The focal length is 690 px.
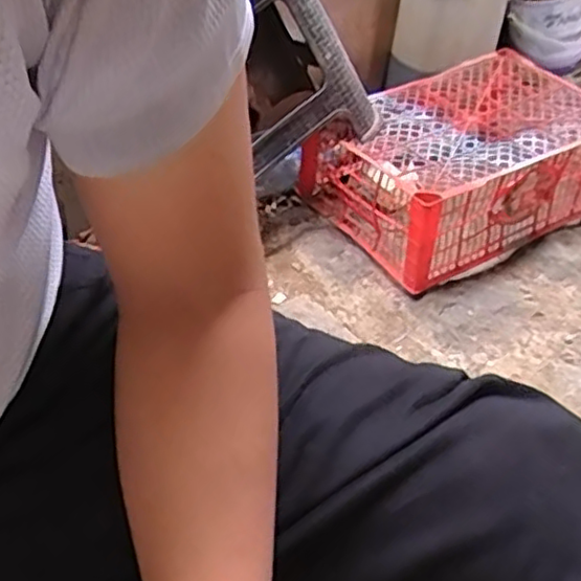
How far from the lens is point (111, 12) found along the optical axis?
0.814 ft

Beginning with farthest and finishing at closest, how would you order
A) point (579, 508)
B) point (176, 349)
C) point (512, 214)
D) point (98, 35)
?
point (512, 214) → point (579, 508) → point (176, 349) → point (98, 35)

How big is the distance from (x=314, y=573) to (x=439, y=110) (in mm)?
730

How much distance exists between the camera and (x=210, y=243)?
34.6cm

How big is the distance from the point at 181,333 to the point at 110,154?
10.4 cm

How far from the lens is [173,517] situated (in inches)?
13.64

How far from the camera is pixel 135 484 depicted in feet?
1.221

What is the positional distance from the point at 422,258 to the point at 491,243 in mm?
127

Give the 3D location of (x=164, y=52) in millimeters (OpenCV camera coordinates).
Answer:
(-50, -93, 269)

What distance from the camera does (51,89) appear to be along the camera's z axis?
0.266 meters

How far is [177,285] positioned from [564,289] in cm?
71.4

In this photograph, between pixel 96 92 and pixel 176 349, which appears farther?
pixel 176 349

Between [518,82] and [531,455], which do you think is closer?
[531,455]

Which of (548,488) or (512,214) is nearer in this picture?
(548,488)

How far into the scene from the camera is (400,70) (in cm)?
120.1

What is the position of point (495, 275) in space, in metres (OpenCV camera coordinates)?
(0.278, -0.019, 0.955)

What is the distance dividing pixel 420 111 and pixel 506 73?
0.159 meters

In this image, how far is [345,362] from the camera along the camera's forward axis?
46.3 centimetres

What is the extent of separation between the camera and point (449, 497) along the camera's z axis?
40.9 cm

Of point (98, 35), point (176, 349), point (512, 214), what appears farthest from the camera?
point (512, 214)

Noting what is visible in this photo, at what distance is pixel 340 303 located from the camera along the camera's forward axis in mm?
929

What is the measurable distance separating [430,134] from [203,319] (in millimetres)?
667

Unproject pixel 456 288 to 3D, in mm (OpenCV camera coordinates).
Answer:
(219, -2, 925)
